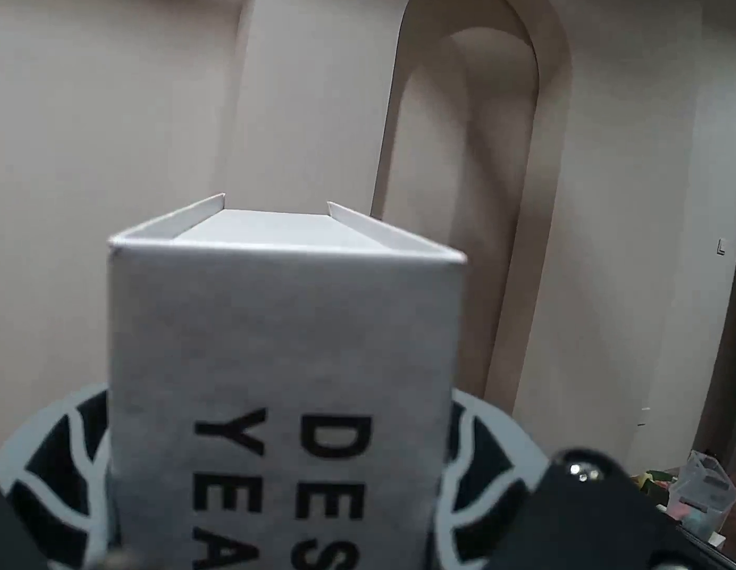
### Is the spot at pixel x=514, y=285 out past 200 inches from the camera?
no

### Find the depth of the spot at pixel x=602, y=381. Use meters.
approx. 2.351 meters

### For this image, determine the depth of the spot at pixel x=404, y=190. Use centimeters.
approx. 194.2 centimeters

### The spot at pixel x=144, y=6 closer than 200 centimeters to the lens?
yes

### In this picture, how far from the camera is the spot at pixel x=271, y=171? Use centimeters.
approx. 149.6 centimeters

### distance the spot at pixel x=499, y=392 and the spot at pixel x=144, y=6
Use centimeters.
approx. 196.8 centimeters

